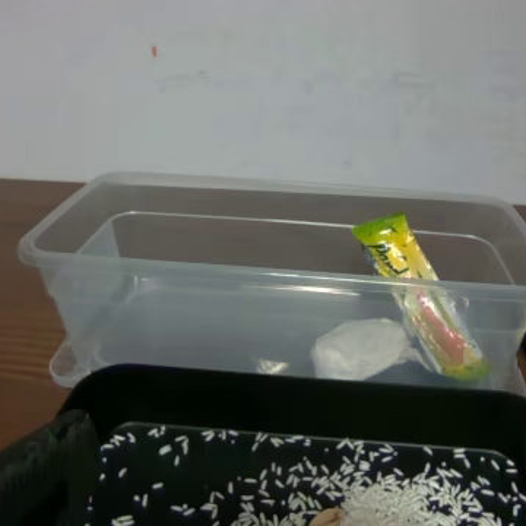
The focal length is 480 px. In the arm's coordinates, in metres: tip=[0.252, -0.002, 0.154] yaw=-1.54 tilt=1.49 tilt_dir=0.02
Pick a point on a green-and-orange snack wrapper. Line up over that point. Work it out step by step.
Green-and-orange snack wrapper: at (385, 234)
Where the gripper would land: below the picture
Offset right in the picture ≈ 0.060 m
Offset up in the picture ≈ 0.239 m
Picture right, in the arm's axes = (cos(yaw), sin(yaw)) = (cos(-1.54), sin(-1.54)) = (0.031, -1.000)
Picture up, in the arm's axes = (-sin(yaw), cos(yaw)) = (1.000, 0.031)
Move = offset right × picture right + offset up × picture up = 0.060 × (0.031, -1.000) + 0.239 × (1.000, 0.031) = (0.241, -0.053) m
Target = tip + move = (0.252, -0.002) + (0.241, -0.053) = (0.493, -0.055) m
Length of the move = √(0.241² + (-0.053)²) = 0.247 m
Lined up already (within 0.02 m)? 0.247 ≥ 0.02, so no
